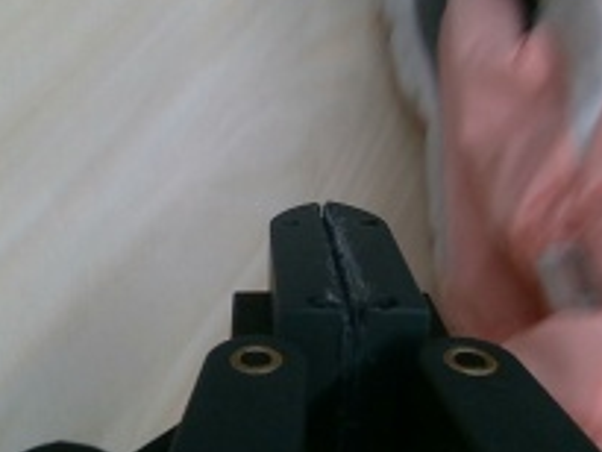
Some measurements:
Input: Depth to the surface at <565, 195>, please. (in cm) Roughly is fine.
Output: Its depth is about 17 centimetres.
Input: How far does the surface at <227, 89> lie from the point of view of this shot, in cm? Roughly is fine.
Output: 22 centimetres.
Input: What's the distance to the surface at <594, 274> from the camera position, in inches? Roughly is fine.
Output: About 6 inches from the camera.
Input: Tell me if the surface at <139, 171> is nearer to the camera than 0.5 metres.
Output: yep
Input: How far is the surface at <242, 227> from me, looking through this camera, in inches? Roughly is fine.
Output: Looks like 8 inches.
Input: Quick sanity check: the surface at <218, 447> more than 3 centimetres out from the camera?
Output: yep
